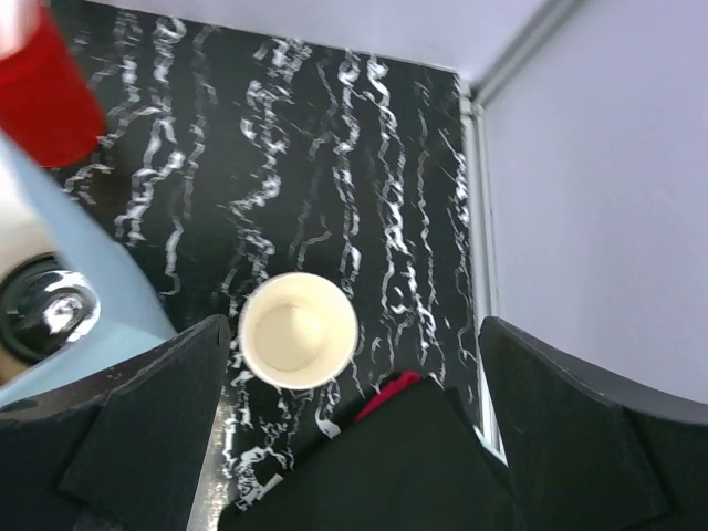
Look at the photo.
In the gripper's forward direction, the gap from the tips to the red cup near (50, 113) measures 0.266 metres.
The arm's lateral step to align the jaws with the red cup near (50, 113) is 0.266 metres to the left.
